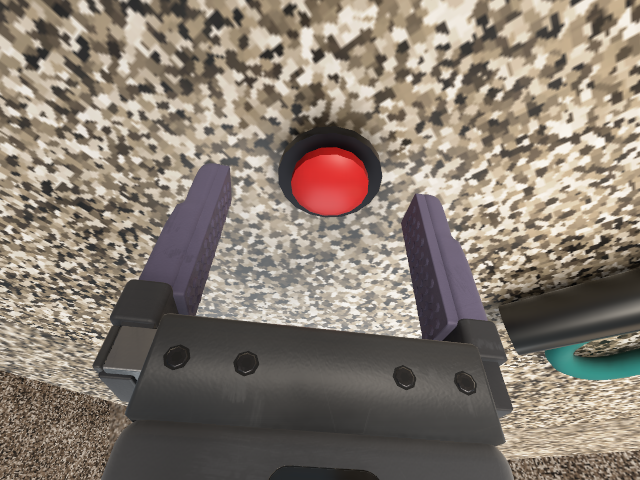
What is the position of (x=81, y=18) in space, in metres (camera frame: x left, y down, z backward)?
(0.077, -0.072, -0.108)

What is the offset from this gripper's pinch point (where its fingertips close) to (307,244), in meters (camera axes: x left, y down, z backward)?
(0.008, 0.020, -0.058)

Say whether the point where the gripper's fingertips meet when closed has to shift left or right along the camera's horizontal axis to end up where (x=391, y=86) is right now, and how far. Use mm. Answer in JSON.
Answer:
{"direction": "right", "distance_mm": 25}

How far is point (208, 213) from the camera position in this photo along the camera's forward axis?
0.10 metres

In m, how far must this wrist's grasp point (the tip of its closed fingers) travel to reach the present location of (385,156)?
0.04

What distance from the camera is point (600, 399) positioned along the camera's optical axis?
0.36 meters

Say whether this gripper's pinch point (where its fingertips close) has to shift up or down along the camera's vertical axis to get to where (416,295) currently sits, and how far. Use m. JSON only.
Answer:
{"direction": "down", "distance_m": 0.036}

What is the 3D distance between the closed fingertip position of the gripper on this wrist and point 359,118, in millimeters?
34

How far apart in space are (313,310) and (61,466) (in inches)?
65.04

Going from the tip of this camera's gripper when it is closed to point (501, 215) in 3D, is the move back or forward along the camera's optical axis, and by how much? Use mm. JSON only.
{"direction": "forward", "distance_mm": 37}

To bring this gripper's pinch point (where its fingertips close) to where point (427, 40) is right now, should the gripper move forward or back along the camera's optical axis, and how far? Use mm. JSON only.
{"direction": "back", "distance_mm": 20}

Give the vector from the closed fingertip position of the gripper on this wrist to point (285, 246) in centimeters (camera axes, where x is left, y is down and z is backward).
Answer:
(2.0, 2.1, -5.9)

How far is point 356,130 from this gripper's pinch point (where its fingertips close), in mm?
31

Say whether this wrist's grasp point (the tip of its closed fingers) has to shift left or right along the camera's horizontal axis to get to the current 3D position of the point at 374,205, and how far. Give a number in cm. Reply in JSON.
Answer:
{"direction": "right", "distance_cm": 2.6}

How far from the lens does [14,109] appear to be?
0.434 feet

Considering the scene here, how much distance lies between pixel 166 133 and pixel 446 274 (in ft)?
0.40

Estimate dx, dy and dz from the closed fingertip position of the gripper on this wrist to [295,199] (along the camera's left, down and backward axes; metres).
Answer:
(0.012, -0.001, -0.020)

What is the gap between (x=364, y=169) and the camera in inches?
5.22

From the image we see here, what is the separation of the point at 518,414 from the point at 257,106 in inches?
18.56

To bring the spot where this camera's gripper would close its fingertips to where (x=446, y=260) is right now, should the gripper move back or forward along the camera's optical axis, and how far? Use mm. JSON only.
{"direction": "back", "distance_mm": 25}
